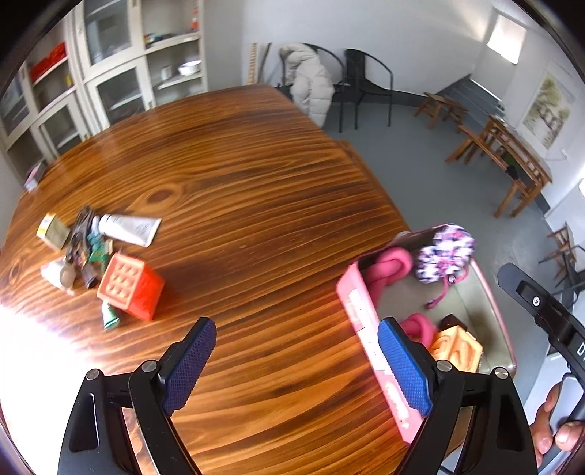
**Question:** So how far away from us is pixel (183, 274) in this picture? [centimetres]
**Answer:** 24.4 centimetres

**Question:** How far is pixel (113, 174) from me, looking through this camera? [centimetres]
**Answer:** 31.8 centimetres

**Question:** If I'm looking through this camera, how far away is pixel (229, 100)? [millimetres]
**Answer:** 472 millimetres

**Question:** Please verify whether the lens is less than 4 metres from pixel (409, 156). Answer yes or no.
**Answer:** yes

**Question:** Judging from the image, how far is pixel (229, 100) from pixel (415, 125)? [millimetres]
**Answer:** 2503 millimetres

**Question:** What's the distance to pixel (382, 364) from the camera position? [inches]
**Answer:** 7.7 inches

